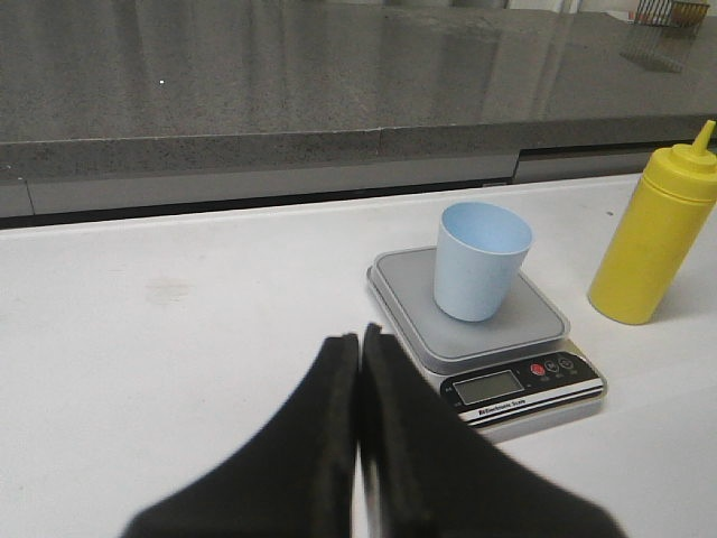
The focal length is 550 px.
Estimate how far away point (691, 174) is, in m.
0.449
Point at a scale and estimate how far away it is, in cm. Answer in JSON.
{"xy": [511, 372], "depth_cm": 44.9}
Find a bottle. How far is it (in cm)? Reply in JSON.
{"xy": [670, 206], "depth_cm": 46.4}
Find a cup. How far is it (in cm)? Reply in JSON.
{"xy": [484, 240], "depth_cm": 47.6}
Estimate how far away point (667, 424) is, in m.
0.449
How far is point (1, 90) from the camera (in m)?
0.612
